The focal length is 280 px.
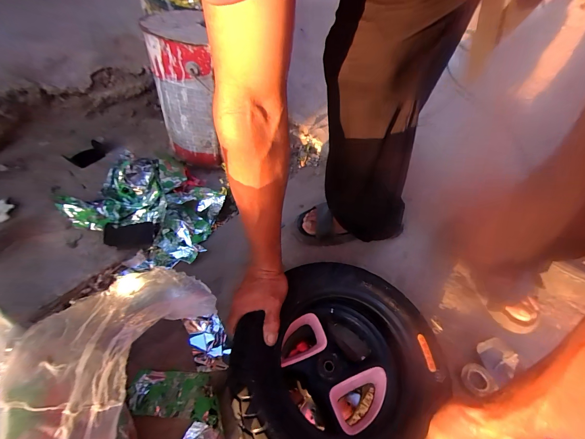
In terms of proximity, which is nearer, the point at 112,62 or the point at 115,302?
the point at 115,302

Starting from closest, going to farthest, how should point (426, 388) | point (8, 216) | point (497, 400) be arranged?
point (497, 400) → point (426, 388) → point (8, 216)

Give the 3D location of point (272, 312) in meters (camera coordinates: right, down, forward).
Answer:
(-0.030, 0.140, 0.426)

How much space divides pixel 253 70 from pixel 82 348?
11.32 inches

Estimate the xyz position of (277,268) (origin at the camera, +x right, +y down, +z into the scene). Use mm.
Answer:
(-24, 79, 461)

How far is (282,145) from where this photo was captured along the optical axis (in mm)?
347

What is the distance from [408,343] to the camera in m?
0.458

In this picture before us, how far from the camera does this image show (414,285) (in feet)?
2.204

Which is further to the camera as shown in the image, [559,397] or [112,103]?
[112,103]

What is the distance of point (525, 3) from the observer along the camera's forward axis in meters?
0.335

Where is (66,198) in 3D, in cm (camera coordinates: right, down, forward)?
(-55.9, -5.3, 70.0)

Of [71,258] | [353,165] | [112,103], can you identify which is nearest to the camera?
[353,165]

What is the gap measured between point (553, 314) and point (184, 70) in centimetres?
100.6

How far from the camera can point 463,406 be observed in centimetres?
34.1

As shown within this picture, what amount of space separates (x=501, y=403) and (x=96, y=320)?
42.1cm

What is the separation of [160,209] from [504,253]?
2.828 ft

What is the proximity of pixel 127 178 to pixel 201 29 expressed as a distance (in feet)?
1.311

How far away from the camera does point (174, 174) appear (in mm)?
817

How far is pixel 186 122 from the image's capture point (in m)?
0.747

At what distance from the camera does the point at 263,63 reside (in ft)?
0.876

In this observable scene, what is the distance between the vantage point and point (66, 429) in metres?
0.186

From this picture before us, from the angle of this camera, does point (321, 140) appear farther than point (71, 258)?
Yes

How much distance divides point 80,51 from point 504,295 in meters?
1.488
